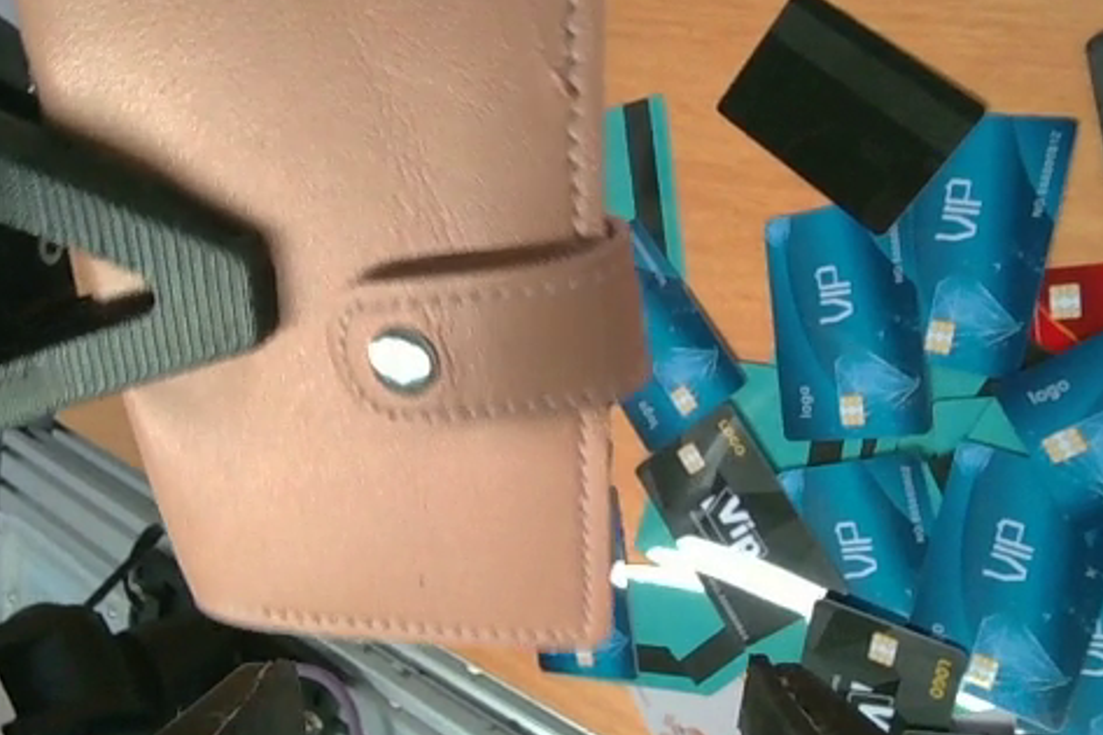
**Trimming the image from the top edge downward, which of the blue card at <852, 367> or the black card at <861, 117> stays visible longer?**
the blue card

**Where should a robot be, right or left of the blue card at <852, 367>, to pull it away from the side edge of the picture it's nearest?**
left

